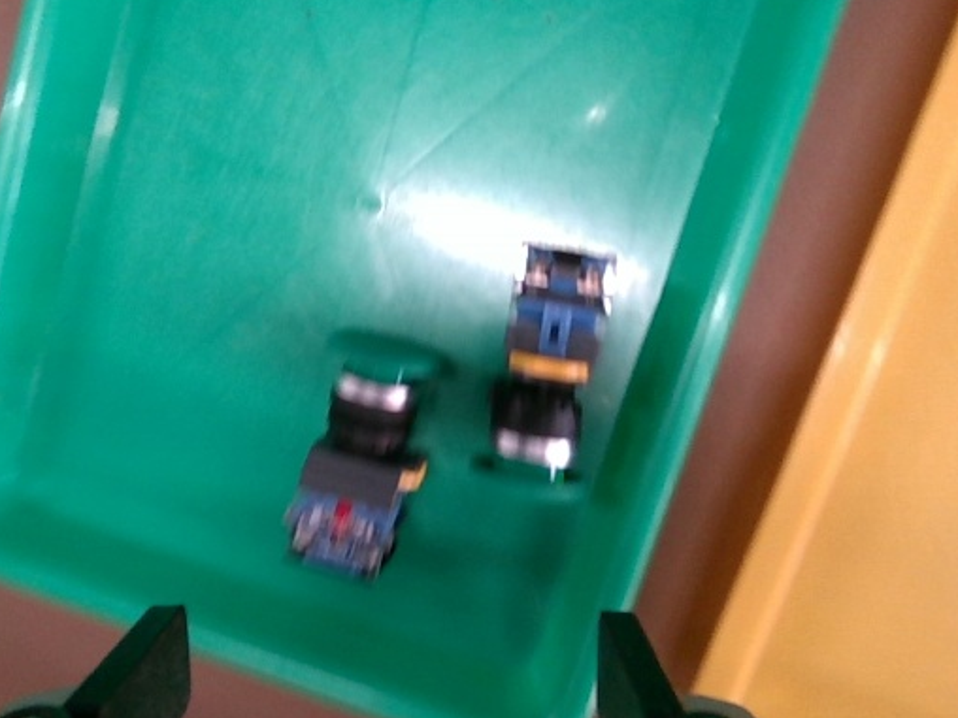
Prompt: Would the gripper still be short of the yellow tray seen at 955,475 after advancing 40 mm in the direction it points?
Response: yes

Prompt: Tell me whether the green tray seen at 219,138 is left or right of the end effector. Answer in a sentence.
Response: For alignment with the green tray seen at 219,138, the direction of travel is left.

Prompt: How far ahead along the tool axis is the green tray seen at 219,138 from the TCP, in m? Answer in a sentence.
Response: Along the gripper's pointing direction, the green tray seen at 219,138 lies ahead of the fingertips by 0.113 m.

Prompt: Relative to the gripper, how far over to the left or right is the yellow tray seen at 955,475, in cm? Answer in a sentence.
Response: Lining my fingers up with the yellow tray seen at 955,475 takes a sideways move of 18.2 cm to the right.

